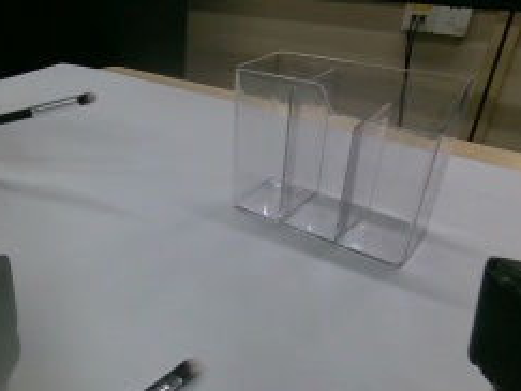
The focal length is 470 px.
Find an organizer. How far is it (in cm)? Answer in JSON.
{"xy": [344, 123], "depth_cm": 26.1}
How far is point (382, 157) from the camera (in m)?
0.257
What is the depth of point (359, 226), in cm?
28.6
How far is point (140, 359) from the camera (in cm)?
22.6
